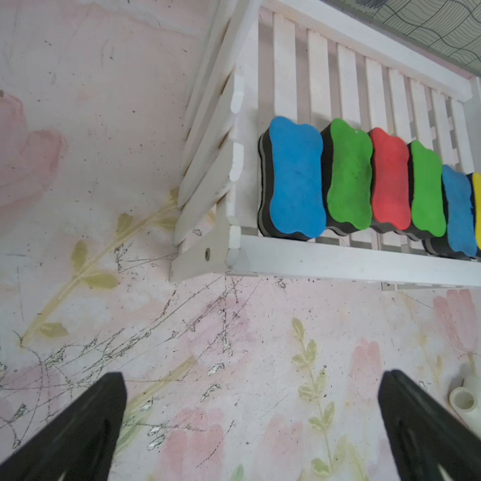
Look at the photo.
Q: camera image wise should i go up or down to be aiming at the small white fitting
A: down
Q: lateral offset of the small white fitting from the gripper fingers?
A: right by 29.5 centimeters
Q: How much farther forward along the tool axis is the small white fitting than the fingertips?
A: 15.8 centimeters
